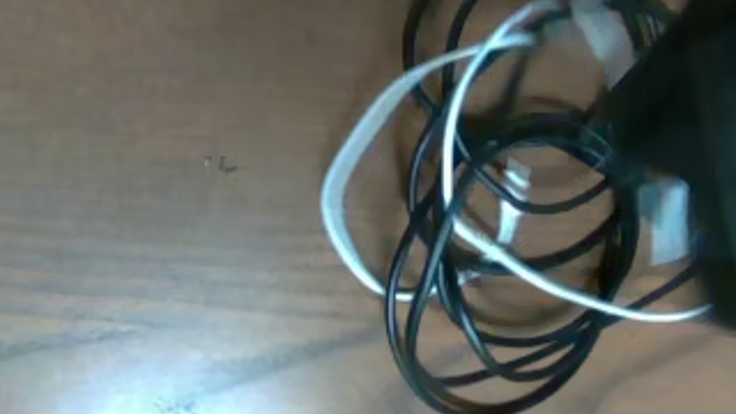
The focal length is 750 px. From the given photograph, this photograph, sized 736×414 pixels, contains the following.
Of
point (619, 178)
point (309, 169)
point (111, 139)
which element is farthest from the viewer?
point (619, 178)

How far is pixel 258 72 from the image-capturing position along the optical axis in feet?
1.038

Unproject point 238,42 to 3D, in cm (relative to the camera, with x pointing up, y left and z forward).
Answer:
(6.8, 5.4, 31.4)

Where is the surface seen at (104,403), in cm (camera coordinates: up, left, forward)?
(-8.2, 11.0, 30.6)

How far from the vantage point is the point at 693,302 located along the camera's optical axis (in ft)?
1.234

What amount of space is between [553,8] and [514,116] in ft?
0.174

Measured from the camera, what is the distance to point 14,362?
0.297m

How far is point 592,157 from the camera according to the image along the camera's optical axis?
0.348 metres

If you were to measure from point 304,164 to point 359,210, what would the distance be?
32 mm

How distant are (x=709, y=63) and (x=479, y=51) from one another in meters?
0.206

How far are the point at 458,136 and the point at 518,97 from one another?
0.036 metres

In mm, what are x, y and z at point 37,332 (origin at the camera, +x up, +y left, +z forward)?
(-51, 134, 299)

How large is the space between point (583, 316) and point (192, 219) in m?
0.188

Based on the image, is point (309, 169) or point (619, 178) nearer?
point (309, 169)

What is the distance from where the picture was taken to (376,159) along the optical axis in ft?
1.086

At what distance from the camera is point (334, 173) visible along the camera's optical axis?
0.327 meters

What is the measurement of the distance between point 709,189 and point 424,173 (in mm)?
201

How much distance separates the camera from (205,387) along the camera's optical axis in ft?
1.039

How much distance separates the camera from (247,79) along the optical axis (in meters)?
0.316

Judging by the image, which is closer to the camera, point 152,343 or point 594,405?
point 152,343

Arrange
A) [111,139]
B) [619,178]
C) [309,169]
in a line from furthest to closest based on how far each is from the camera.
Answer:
[619,178], [309,169], [111,139]

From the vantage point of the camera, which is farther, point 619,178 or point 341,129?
point 619,178

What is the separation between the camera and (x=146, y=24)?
30.4 centimetres
